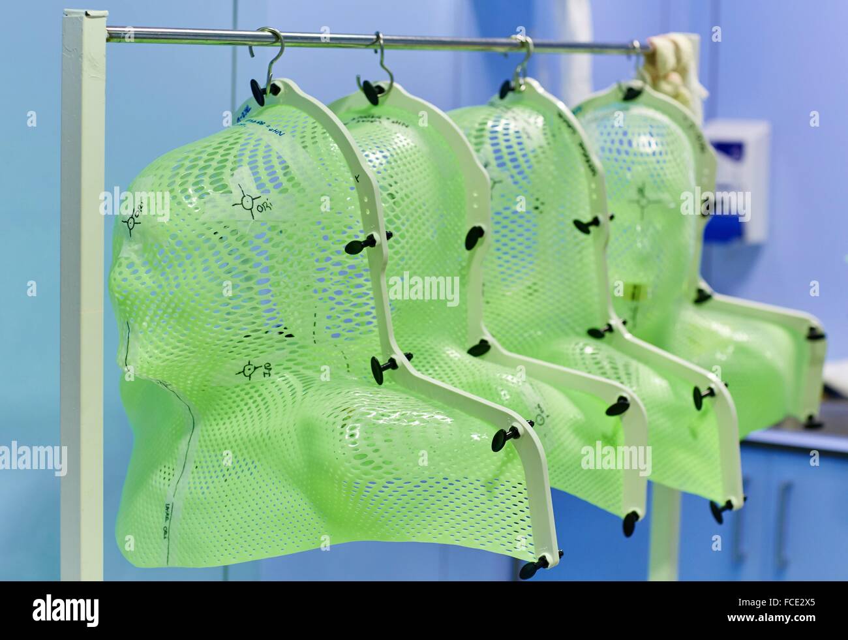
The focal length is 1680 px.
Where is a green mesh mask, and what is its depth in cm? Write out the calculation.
Pixel: (282, 365)
Edge pixels: (184, 149), (364, 538)
Apparent span = sqrt((364 - 184)**2 + (538 - 149)**2) = 429 px
Physical span ~ 39.0 cm
Distance = focal length * physical span / apparent span = 1680 * 39.0 / 429 = 152.7 cm
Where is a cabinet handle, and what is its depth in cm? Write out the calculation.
Pixel: (782, 526)
Edge pixels: (779, 569), (785, 482)
Apparent span = sqrt((785 - 779)**2 + (569 - 482)**2) = 87 px
Physical span ~ 12.6 cm
Distance = focal length * physical span / apparent span = 1680 * 12.6 / 87 = 243.3 cm
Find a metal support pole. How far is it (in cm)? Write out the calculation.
Pixel: (81, 293)
Edge pixels: (76, 9), (85, 577)
Apparent span = sqrt((85 - 76)**2 + (577 - 9)**2) = 568 px
Physical span ~ 49.1 cm
Distance = focal length * physical span / apparent span = 1680 * 49.1 / 568 = 145.2 cm
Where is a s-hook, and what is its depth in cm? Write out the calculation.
Pixel: (271, 66)
Edge pixels: (259, 104), (274, 29)
Apparent span = sqrt((274 - 259)**2 + (104 - 29)**2) = 76 px
Physical span ~ 7.5 cm
Distance = focal length * physical span / apparent span = 1680 * 7.5 / 76 = 165.8 cm
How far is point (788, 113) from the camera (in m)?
2.665
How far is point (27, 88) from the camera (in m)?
1.675
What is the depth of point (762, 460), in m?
2.418
